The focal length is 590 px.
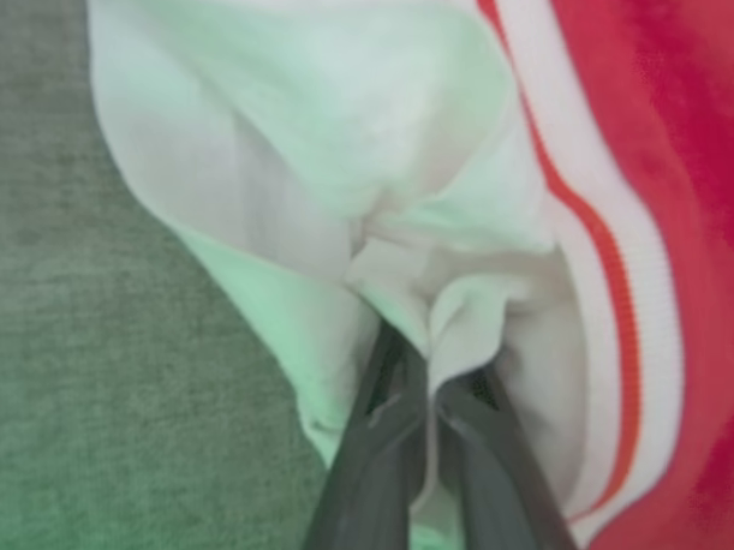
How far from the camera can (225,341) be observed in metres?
0.09

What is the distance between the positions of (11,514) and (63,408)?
1.6 centimetres

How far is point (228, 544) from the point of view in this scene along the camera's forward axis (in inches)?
3.67

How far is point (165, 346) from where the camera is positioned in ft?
0.29

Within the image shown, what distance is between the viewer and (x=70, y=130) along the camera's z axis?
3.27 inches

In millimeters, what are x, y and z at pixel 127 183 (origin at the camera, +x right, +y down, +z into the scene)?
(-33, -13, 84)

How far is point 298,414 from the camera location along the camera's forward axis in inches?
3.64

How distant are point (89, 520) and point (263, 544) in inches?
0.98

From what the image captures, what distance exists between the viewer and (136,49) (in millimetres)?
80

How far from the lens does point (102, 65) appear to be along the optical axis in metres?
0.08

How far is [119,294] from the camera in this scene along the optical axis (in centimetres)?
8.6

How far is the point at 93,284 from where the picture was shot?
0.09 meters

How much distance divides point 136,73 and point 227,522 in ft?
0.22

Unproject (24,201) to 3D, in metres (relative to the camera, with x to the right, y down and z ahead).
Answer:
(-0.046, -0.010, 0.083)

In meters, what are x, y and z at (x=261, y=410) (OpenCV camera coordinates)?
(-0.016, 0.020, 0.091)
